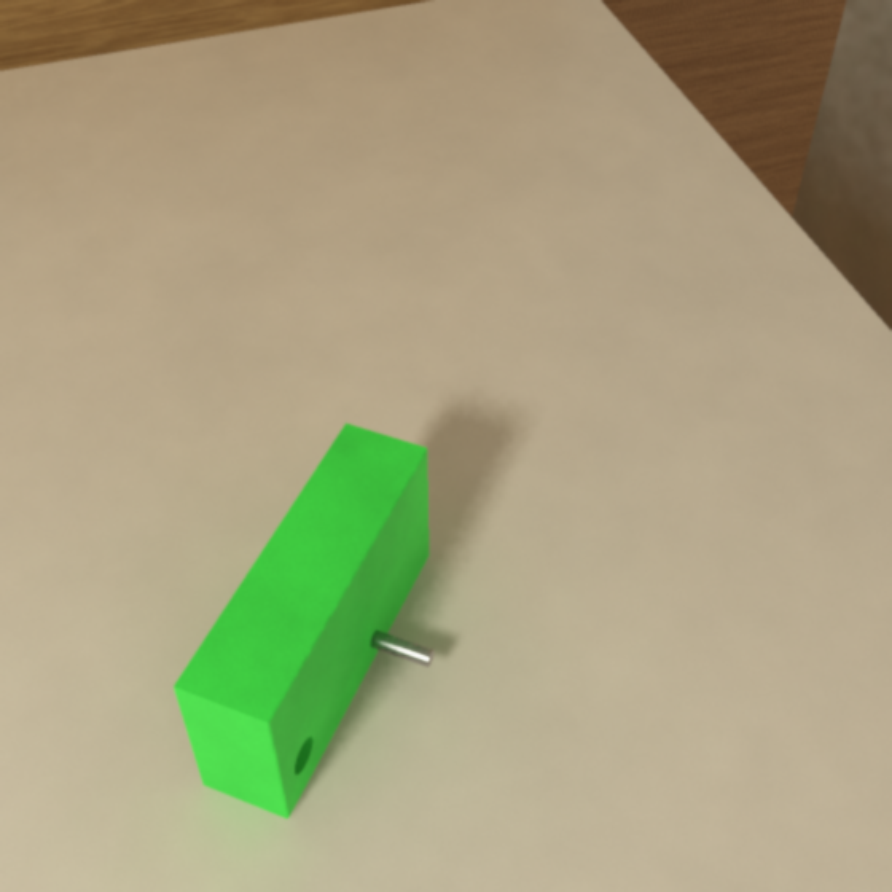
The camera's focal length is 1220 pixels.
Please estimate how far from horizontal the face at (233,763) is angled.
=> About 90 degrees
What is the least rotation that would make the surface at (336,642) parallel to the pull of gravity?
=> About 0 degrees
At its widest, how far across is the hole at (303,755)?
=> About 1.3 cm
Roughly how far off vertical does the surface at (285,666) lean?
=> About 90 degrees
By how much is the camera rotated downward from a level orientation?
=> About 47 degrees
